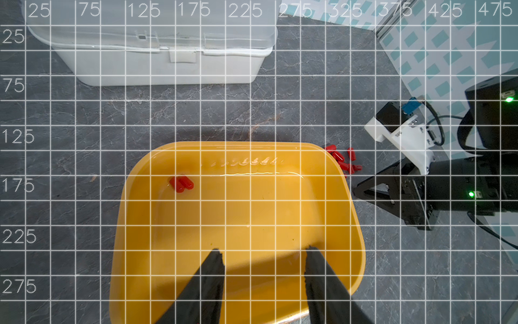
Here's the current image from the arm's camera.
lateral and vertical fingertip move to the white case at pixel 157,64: Left 13.3 centimetres, up 8.2 centimetres.
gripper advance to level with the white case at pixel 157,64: 19.5 centimetres.
